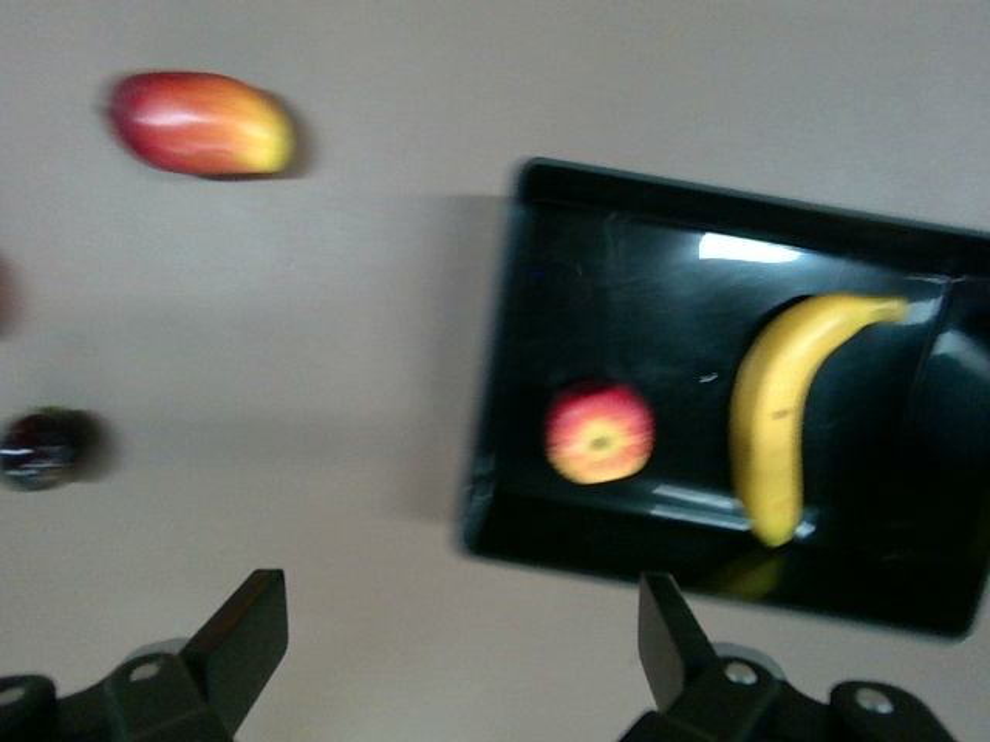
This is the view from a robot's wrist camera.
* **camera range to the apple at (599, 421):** 38.8 centimetres
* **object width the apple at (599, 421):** 7.0 centimetres
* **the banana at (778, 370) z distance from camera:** 40.5 centimetres
